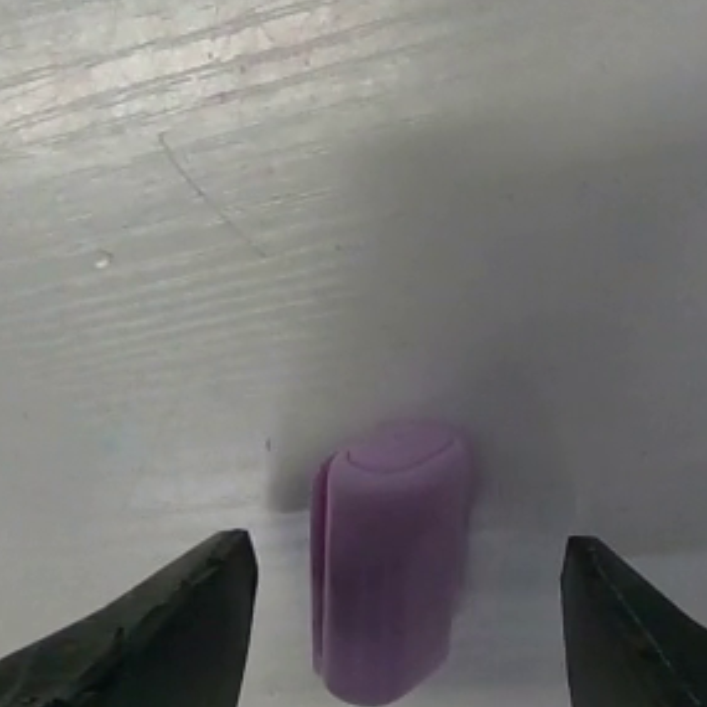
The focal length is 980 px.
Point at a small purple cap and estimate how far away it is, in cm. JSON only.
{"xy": [393, 554], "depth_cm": 14.5}
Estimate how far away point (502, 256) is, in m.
0.14
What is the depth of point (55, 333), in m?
0.15
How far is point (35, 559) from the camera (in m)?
0.17
